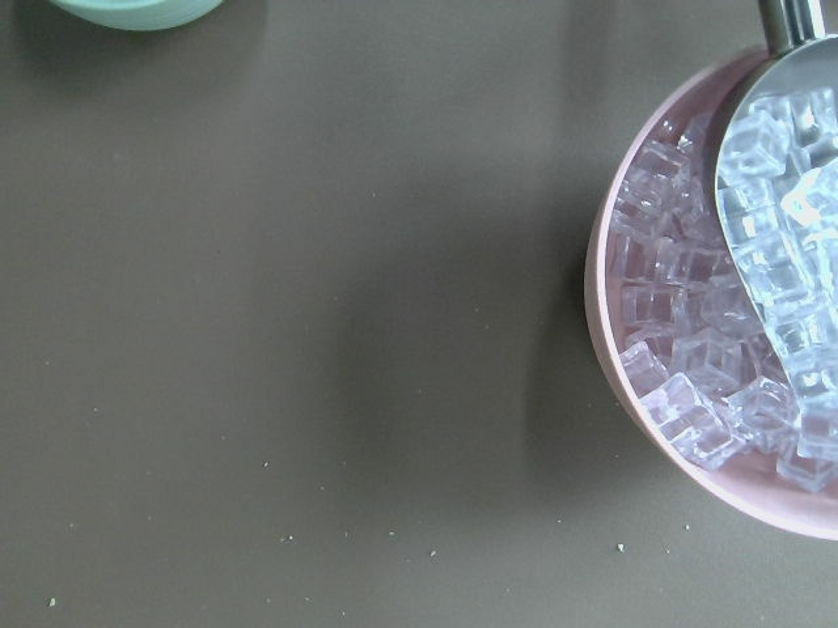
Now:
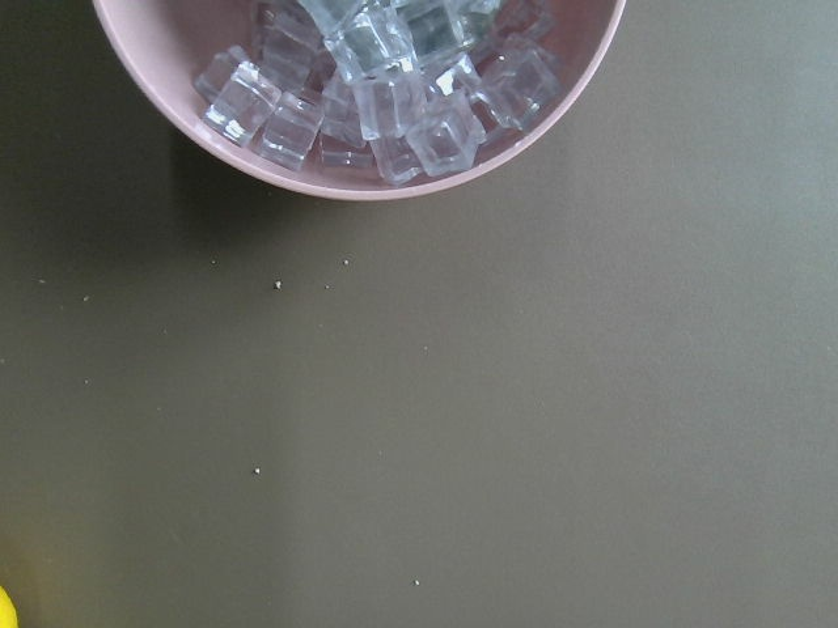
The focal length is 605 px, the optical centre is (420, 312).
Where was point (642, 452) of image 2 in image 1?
out of view
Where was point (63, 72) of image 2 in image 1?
[429, 330]
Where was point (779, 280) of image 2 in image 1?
out of view
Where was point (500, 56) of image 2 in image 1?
out of view
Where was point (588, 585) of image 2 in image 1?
out of view
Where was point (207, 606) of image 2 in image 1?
out of view
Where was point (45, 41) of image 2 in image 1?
[414, 300]
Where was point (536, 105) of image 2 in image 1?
out of view
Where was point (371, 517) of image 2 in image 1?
out of view
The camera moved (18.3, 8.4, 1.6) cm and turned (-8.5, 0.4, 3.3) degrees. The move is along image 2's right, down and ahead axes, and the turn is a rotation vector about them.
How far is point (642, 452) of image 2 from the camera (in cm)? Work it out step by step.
In image 1: out of view, so can't triangulate
Depth by eye ≈ 33.4 cm
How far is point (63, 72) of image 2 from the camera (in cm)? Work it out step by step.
In image 1: (429, 330)
Lens distortion: small
Without the rotation = (429, 330) rotated by (8.5, -0.4, -3.3) degrees = (423, 240)
Parallax in x = 423 - 63 = 360 px
Pixels from centre = 423 - 420 = 3 px
Depth = (focal length · move right - pixels from centre · move ahead) / parallax = (605 · 18.3 - 3 · 1.6) / 360 = (11071.5 - 4.8) / 360 = 11066.7 / 360 = 30.7 cm
